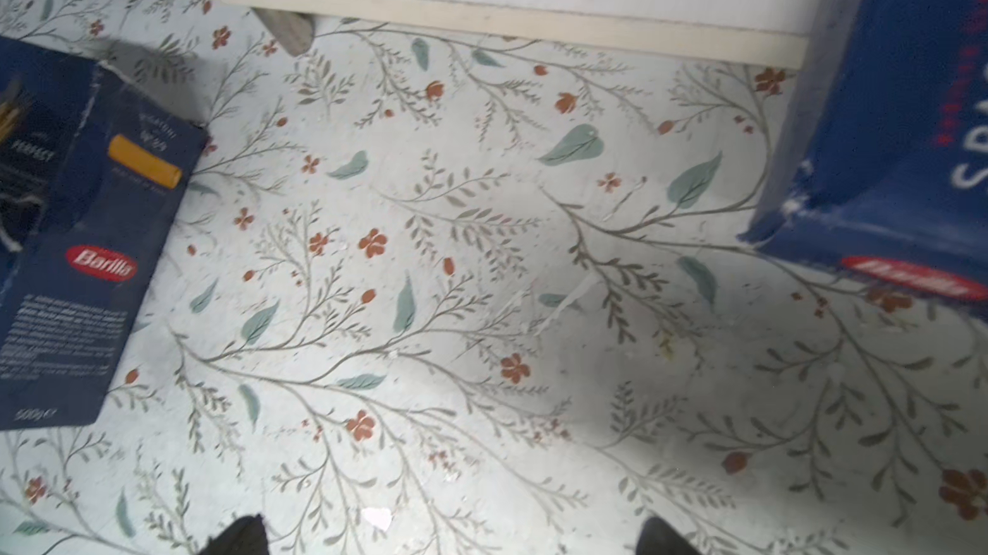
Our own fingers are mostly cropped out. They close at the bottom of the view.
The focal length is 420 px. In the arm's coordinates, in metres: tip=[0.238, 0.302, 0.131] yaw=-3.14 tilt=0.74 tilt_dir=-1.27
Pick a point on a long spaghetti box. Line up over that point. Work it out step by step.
Long spaghetti box: pixel (19, 228)
Spot straight below the gripper: (511, 467)
Offset right in the image ≈ -0.239 m
Offset up in the image ≈ 0.111 m
Image right, in the arm's axes = (cos(yaw), sin(yaw)) = (cos(-3.14), sin(-3.14)) = (-1.000, -0.002)
Image up, in the arm's axes = (-sin(yaw), cos(yaw)) = (0.002, -1.000)
Move = offset right × image right + offset up × image up = -0.239 × (-1.000, -0.002) + 0.111 × (0.002, -1.000) = (0.239, -0.111) m
Target = tip + move = (0.238, 0.302) + (0.239, -0.111) = (0.477, 0.191) m
Length of the move = √(0.239² + (-0.111)²) = 0.264 m
Lined up before moving (within 0.02 m)? 0.264 ≥ 0.02, so no
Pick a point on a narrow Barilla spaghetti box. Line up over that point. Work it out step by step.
Narrow Barilla spaghetti box: pixel (921, 191)
Spot straight below the gripper: (511, 467)
Offset right in the image ≈ 0.110 m
Offset up in the image ≈ 0.072 m
Image right, in the arm's axes = (cos(yaw), sin(yaw)) = (cos(-3.14), sin(-3.14)) = (-1.000, -0.002)
Image up, in the arm's axes = (-sin(yaw), cos(yaw)) = (0.002, -1.000)
Move = offset right × image right + offset up × image up = 0.110 × (-1.000, -0.002) + 0.072 × (0.002, -1.000) = (-0.110, -0.072) m
Target = tip + move = (0.238, 0.302) + (-0.110, -0.072) = (0.128, 0.230) m
Length of the move = √((-0.110)² + (-0.072)²) = 0.131 m
Lined up before moving (within 0.02 m)? 0.131 ≥ 0.02, so no
